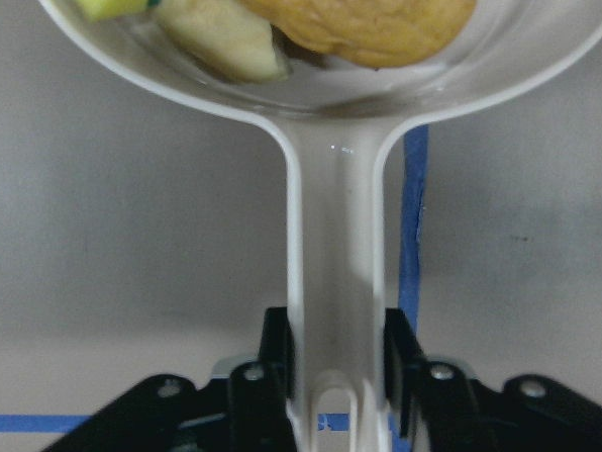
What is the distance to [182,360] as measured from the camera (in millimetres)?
222

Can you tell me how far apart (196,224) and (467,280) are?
13.0 cm

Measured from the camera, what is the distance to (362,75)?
190 millimetres

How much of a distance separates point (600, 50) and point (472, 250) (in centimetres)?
10.8

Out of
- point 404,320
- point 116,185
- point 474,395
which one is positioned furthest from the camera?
point 116,185

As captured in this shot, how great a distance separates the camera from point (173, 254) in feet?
0.71

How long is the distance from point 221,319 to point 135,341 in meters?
0.04

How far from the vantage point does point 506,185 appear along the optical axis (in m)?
0.22

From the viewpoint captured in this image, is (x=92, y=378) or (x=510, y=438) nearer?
(x=510, y=438)

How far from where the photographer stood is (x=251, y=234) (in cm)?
21.6

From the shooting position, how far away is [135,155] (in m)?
0.21

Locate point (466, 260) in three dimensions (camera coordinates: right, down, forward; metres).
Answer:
(0.078, 0.016, 0.221)

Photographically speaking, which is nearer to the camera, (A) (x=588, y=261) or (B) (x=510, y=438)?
(B) (x=510, y=438)

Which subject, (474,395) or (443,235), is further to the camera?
(443,235)

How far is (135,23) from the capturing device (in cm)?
17.9

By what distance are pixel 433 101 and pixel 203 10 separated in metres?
0.09

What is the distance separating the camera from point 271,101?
0.19 meters

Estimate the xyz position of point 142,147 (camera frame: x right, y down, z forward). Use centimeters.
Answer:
(-7.2, -3.6, 21.1)

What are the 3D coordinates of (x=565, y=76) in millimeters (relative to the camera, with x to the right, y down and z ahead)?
(121, -69, 215)

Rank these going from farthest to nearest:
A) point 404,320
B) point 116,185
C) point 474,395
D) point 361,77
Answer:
1. point 116,185
2. point 361,77
3. point 404,320
4. point 474,395

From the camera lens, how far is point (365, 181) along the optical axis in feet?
0.49

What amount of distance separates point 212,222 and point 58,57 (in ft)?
0.33

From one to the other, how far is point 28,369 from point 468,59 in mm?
239
